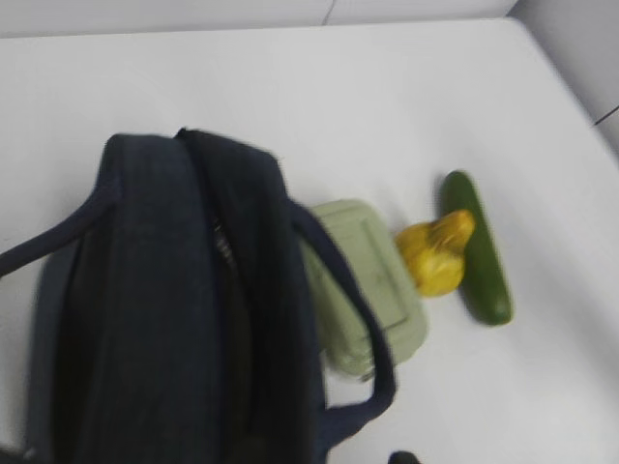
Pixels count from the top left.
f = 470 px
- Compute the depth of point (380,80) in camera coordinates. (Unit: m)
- 0.541 m
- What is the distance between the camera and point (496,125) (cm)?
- 56.8 cm
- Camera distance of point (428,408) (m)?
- 0.419 m
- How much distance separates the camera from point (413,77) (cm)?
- 55.6 cm
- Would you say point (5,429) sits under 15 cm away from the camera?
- No
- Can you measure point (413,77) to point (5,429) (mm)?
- 503 mm
